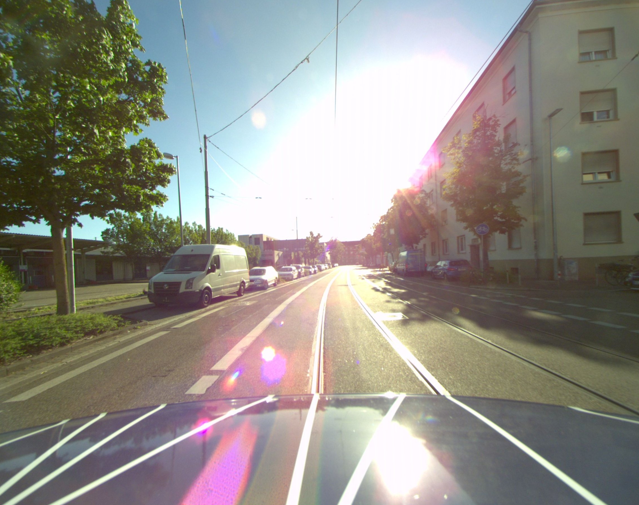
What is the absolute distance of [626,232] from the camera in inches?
529

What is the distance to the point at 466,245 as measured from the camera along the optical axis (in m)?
23.0

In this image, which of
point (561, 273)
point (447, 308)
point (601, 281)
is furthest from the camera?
point (601, 281)

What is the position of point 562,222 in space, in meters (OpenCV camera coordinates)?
(12.80, -1.55, 13.72)

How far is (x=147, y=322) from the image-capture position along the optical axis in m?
7.77

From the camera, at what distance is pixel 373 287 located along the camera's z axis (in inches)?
643

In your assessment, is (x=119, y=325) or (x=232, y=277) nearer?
(x=119, y=325)

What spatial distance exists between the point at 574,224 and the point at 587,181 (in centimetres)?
266

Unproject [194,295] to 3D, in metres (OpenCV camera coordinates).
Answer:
(-4.45, 1.54, 8.96)

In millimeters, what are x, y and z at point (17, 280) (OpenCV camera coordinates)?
(-9678, 904, 8026)

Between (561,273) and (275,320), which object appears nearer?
(275,320)

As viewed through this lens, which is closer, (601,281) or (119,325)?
(119,325)

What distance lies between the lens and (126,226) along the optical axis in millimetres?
34312

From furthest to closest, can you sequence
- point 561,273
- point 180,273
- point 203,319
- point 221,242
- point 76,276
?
1. point 221,242
2. point 76,276
3. point 561,273
4. point 180,273
5. point 203,319

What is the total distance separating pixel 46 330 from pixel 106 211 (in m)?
3.03

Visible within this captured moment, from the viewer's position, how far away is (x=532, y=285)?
1313 cm

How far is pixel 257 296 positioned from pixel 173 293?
5281 millimetres

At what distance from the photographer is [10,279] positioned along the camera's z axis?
7.97 metres

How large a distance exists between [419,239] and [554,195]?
16.5 metres

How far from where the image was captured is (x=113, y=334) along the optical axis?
19.9ft

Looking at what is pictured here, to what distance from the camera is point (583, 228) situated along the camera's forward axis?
44.7ft

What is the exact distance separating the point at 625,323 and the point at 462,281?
32.8 feet

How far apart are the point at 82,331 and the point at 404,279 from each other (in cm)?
2106
